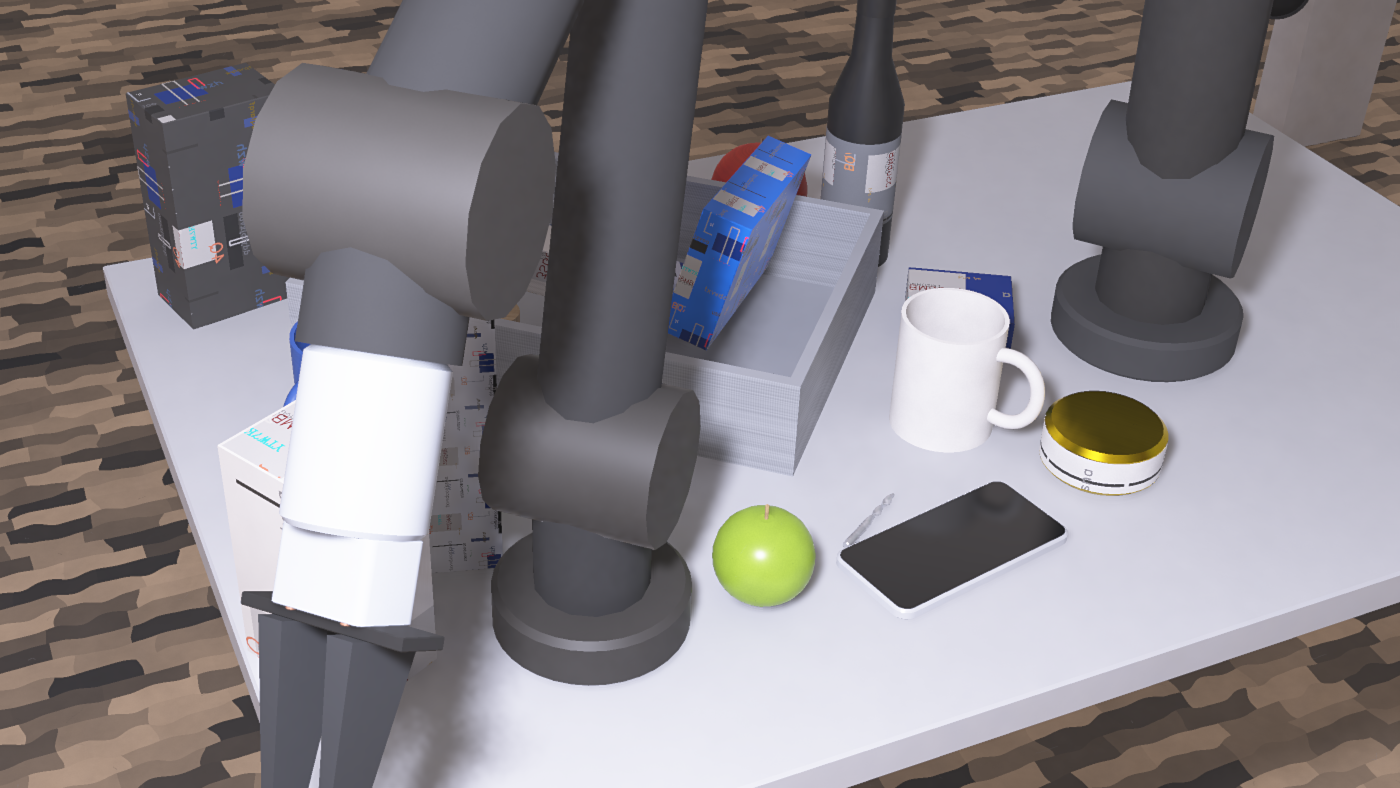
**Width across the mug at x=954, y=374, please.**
The mug at x=954, y=374 measures 0.1 m across.

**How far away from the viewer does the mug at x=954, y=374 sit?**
Measured from the camera, the mug at x=954, y=374 is 1.2 m away.

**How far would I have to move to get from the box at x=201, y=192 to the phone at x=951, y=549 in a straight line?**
The vector from the box at x=201, y=192 to the phone at x=951, y=549 has a length of 0.6 m.

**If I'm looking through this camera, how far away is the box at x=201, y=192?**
In camera coordinates, the box at x=201, y=192 has a depth of 1.3 m.

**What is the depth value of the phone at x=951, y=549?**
The phone at x=951, y=549 appears at a camera distance of 1.1 m.

